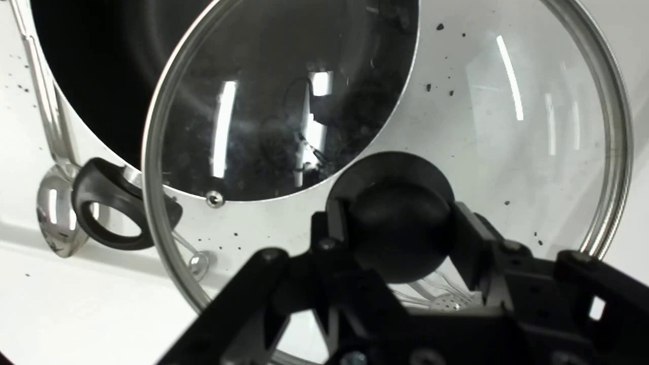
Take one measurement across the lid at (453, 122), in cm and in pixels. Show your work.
True size ≈ 25.3 cm
Opposite edges: (142, 163), (626, 100)
Size in pixels = √((626 - 142)² + (163 - 100)²) = 488 px
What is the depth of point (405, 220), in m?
0.15
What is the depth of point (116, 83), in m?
0.32
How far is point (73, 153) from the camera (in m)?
0.39
